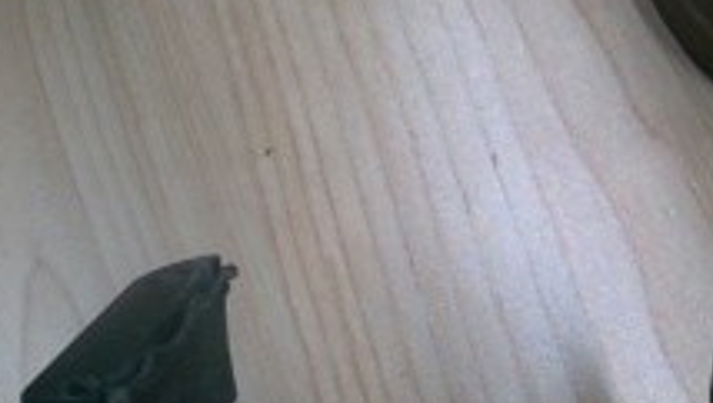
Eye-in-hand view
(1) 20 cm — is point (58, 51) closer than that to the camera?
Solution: yes
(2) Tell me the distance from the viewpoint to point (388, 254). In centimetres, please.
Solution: 14.4 cm
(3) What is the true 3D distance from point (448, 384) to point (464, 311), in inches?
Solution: 0.6 in
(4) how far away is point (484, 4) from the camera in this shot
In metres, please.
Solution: 0.163 m
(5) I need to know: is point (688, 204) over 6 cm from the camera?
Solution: yes
